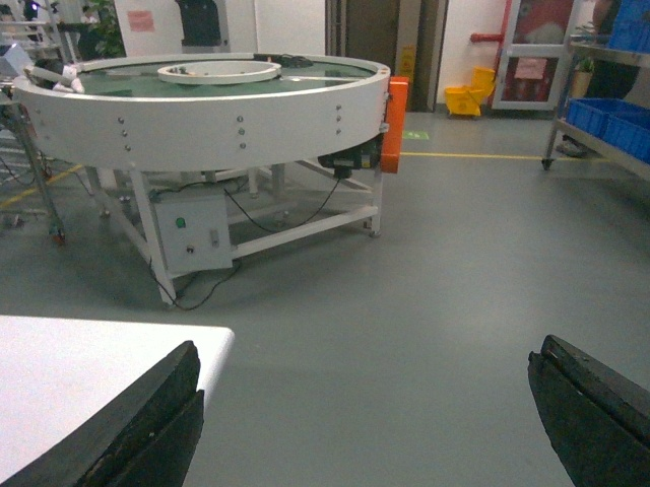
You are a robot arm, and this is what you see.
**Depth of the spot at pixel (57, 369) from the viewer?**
About 425 mm.

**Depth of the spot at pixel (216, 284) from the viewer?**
About 1860 mm.

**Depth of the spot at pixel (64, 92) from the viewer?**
About 1386 mm.

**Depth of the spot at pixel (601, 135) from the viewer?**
About 2585 mm.

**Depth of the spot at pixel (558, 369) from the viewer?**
About 93 mm.

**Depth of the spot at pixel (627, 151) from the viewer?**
About 2352 mm.

